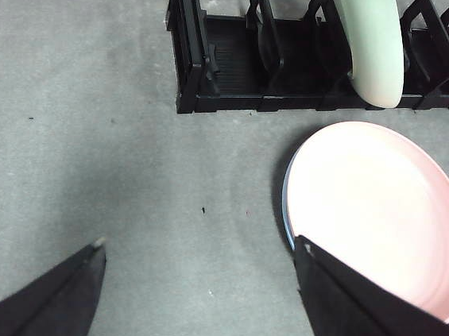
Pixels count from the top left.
Prompt: If the image centre were the origin and the x-axis pointed left, would the pink plate located at (x=377, y=201)'s x value be positive or negative?
Response: negative

Prompt: Swinging the camera right or left: which one points it more away from the pink plate located at (x=377, y=201)?
Response: left

